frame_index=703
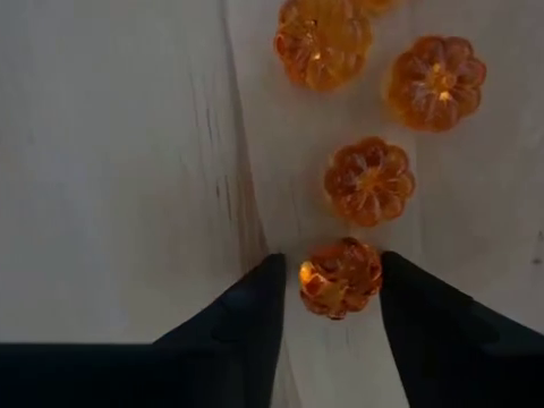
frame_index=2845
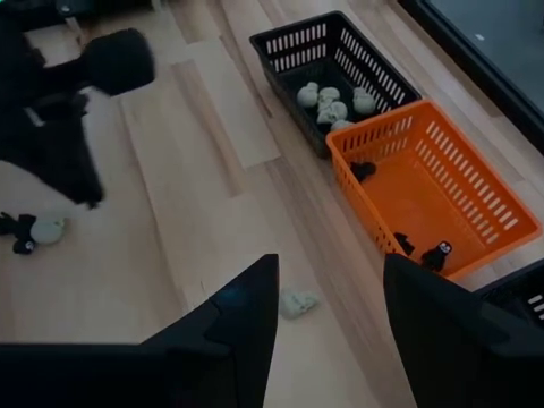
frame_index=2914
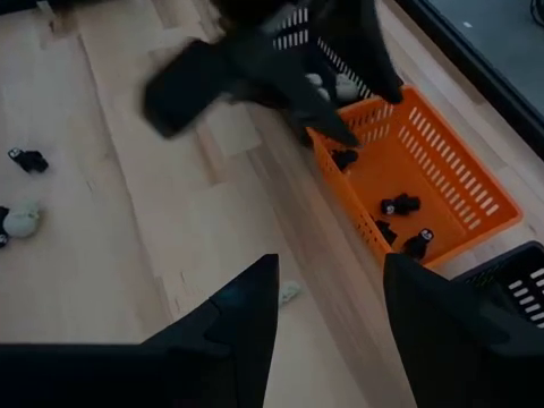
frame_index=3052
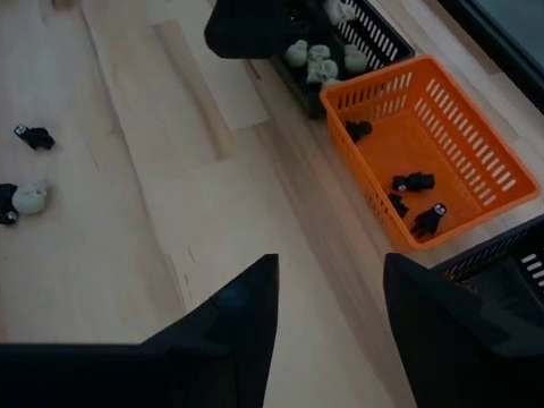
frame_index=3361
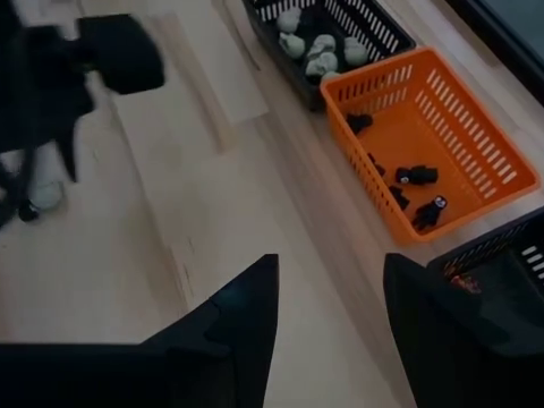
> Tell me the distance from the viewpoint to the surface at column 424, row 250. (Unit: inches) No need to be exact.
roughly 12 inches
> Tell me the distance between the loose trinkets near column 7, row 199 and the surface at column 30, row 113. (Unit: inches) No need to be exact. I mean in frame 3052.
roughly 4 inches
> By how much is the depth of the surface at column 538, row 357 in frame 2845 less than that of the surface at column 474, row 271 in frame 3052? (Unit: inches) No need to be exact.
9 inches
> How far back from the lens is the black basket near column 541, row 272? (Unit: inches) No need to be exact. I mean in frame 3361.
roughly 11 inches
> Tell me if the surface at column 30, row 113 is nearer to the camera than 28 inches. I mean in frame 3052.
yes
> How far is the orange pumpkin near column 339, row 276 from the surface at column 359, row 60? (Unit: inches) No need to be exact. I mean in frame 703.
roughly 2 inches
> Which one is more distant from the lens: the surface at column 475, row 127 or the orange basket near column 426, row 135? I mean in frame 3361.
the orange basket near column 426, row 135
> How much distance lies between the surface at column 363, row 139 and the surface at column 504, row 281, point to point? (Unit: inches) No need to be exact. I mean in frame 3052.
roughly 7 inches
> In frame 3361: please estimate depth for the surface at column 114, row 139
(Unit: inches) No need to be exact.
roughly 14 inches
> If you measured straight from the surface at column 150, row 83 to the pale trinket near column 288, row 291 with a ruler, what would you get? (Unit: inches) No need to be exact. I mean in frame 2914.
roughly 8 inches
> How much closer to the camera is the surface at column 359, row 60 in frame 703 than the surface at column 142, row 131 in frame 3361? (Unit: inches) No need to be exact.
11 inches
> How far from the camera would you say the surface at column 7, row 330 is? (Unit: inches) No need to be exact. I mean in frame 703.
roughly 5 inches
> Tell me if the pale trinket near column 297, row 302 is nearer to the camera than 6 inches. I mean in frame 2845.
no
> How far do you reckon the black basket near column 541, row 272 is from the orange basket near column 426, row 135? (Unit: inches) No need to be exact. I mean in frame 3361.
roughly 6 inches
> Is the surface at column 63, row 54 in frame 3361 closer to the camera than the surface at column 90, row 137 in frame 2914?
yes
